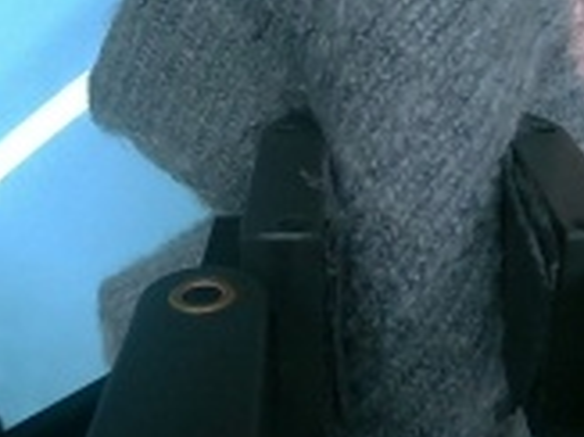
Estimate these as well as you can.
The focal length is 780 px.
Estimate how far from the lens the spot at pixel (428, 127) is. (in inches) 3.6 inches
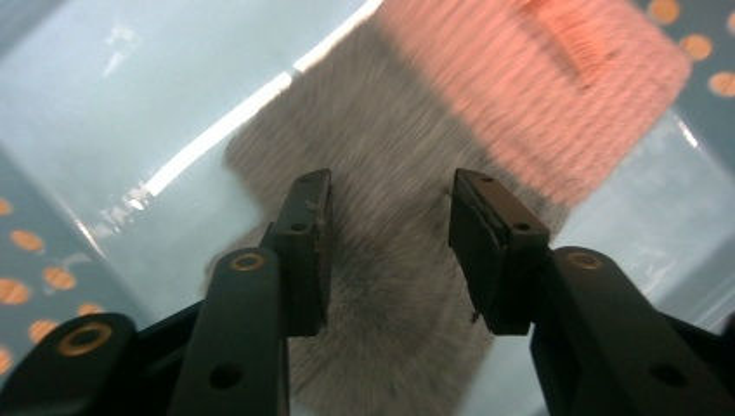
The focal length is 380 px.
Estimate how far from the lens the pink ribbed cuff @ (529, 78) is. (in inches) 5.0 inches
